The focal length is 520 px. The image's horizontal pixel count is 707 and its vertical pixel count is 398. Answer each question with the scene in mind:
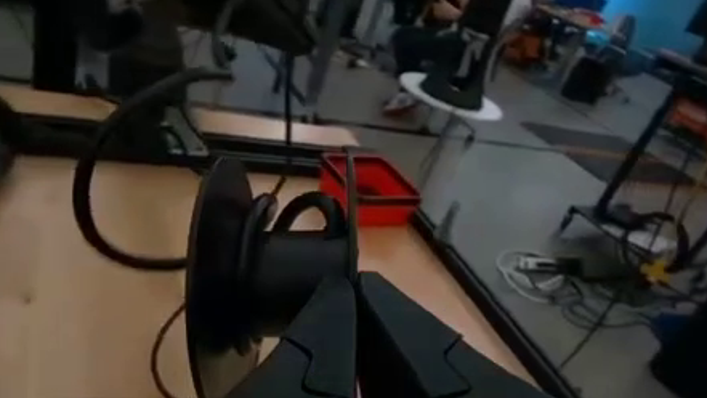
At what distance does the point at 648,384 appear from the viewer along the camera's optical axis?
6.611ft

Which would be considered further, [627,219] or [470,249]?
[627,219]

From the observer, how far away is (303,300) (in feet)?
0.427

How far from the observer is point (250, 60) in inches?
137.44

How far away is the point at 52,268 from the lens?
45.2cm

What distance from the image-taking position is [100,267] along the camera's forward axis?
475mm

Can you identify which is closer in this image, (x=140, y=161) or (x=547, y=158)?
(x=140, y=161)

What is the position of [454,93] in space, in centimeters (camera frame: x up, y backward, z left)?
(38.2, -194.0, -36.2)

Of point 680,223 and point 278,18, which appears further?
point 680,223

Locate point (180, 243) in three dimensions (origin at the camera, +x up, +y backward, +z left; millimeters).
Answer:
(-48, -547, 187)

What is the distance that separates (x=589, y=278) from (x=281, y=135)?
2134mm

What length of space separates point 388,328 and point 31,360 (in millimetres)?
397

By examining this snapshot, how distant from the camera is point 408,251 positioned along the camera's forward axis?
691 millimetres

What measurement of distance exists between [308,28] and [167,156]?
0.402 metres

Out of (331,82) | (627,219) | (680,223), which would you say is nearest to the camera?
(680,223)

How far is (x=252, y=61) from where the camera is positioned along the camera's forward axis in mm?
3477

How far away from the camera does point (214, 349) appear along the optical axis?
0.403ft

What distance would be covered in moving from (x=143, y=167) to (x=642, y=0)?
544.3 cm

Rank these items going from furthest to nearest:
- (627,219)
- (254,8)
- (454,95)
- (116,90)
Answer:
(627,219) → (454,95) → (116,90) → (254,8)

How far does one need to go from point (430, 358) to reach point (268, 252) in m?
0.074

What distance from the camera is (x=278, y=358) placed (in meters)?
0.066

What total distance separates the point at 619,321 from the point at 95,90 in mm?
2283

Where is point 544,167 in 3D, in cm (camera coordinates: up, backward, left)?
(21.5, -373.2, -130.7)
